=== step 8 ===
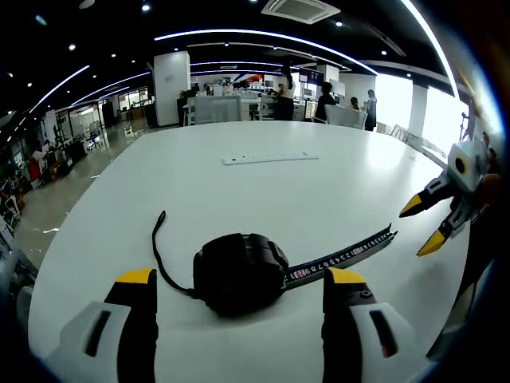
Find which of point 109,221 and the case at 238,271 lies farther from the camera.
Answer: Point 109,221 lies farther out.
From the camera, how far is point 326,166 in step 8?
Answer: Approximately 44 centimeters.
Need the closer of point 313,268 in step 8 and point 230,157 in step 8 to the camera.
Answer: Point 313,268 in step 8 is in front.
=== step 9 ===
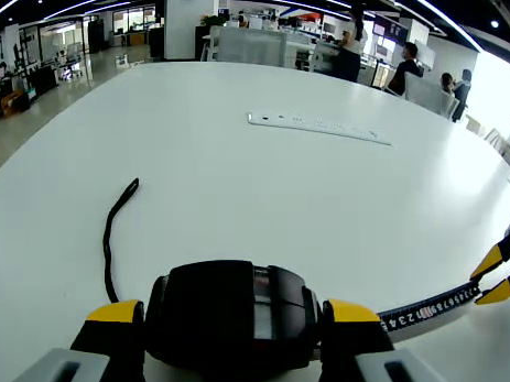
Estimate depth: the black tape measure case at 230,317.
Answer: I'd estimate 7 centimeters.
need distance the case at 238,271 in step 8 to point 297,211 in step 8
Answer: Approximately 20 centimeters.
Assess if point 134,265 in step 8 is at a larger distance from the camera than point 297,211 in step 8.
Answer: No
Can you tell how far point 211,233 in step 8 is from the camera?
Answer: About 24 centimeters from the camera.
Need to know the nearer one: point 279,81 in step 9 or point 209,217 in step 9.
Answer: It's point 209,217 in step 9.
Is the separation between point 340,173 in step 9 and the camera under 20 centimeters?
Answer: No
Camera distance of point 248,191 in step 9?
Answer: It's 24 centimeters away.
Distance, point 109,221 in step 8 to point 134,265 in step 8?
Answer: 14 centimeters or so.
